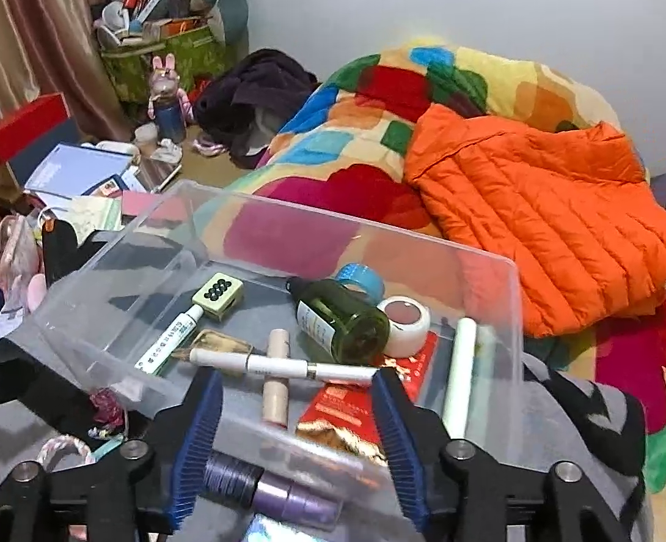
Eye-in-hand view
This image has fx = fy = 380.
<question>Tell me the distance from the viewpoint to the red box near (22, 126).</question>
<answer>The red box near (22, 126) sits about 0.714 m away.</answer>
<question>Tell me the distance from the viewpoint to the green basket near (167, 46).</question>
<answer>The green basket near (167, 46) sits about 1.290 m away.</answer>
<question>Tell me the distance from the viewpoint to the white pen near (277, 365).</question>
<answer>The white pen near (277, 365) sits about 0.213 m away.</answer>
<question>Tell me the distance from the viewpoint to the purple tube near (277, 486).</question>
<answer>The purple tube near (277, 486) sits about 0.167 m away.</answer>
